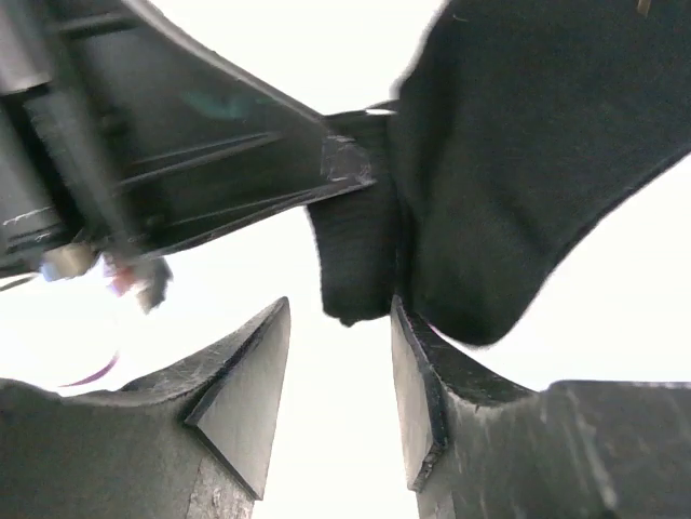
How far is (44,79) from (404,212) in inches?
4.19

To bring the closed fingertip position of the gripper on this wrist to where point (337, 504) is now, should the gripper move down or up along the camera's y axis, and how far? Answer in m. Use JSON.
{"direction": "down", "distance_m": 0.129}

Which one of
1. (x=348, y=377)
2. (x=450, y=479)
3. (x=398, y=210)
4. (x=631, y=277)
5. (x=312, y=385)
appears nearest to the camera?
(x=450, y=479)

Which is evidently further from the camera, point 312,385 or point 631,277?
point 312,385

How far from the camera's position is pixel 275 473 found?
304 millimetres

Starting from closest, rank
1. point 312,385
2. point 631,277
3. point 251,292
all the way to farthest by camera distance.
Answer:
point 631,277
point 312,385
point 251,292

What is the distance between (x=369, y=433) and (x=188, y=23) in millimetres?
246

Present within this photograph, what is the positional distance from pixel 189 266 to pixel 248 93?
0.792 ft

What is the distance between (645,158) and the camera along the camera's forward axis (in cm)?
9.6

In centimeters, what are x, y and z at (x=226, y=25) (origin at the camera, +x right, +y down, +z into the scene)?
(-6.6, -11.9, 21.6)

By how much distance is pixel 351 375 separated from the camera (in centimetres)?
21.1

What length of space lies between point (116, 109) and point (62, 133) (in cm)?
1.5

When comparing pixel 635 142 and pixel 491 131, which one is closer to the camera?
pixel 635 142

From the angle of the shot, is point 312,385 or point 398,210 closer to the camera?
point 398,210

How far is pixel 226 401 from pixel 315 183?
0.249 ft

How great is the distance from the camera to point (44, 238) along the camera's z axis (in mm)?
103

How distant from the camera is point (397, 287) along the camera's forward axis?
0.527 feet

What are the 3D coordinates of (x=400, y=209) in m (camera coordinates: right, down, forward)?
(0.016, -0.017, 0.150)

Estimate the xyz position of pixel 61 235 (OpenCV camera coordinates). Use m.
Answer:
(-0.074, -0.006, 0.106)

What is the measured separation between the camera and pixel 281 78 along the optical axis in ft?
0.637

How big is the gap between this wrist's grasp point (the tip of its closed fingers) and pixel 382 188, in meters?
0.045

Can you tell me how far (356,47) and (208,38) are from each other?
0.115 m

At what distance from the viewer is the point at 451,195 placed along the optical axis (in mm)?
133

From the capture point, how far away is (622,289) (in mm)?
113

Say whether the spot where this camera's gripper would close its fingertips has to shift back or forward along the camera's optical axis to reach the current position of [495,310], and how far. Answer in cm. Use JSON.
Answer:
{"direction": "back", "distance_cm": 2.0}

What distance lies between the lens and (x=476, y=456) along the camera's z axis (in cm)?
5.2

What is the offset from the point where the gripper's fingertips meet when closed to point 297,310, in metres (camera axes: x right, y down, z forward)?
(-0.026, 0.011, 0.084)
